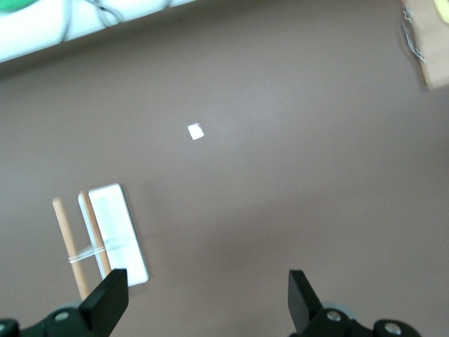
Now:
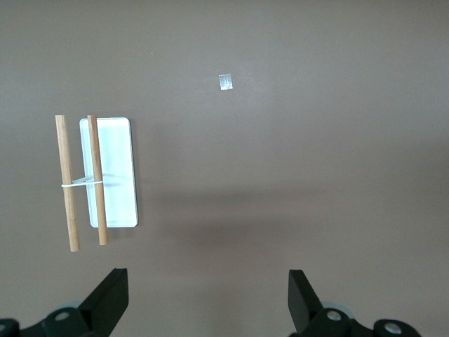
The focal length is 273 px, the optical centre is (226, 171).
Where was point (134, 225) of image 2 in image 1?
[145, 279]
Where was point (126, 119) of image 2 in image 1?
[118, 185]
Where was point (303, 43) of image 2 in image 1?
[254, 81]
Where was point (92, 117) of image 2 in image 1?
[84, 193]
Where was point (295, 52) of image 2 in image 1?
[250, 90]
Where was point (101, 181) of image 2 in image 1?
[103, 248]
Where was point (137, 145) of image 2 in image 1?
[132, 206]
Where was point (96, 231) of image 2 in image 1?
hidden
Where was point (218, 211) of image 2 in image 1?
[219, 248]
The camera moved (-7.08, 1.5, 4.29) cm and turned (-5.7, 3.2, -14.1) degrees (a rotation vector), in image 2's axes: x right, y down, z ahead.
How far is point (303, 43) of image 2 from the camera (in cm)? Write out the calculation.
In image 1: (254, 81)
Lens distortion: small
Corrected for the turn = (254, 81) rotated by (5.7, -3.2, 14.1) degrees = (265, 59)
Disparity in x = 265 - 303 = -38 px
Pixels from centre = 265 - 226 = 39 px
Depth = (focal length * move right - pixels from centre * move ahead) / disparity = (273 * (-7.08) - 39 * 4.29) / (-38) = (-1932.84 - 167.31) / (-38) = -2100.15 / (-38) = 55.3 cm
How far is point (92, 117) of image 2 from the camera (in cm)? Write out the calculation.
In image 1: (84, 193)
Lens distortion: small
Corrected for the turn = (84, 193) rotated by (5.7, -3.2, 14.1) degrees = (66, 128)
Disparity in x = 66 - 92 = -26 px
Pixels from centre = 66 - 226 = -160 px
Depth = (focal length * move right - pixels from centre * move ahead) / disparity = (273 * (-7.08) - (-160) * 4.29) / (-26) = (-1932.84 - (-686.4)) / (-26) = -1246.44 / (-26) = 47.9 cm
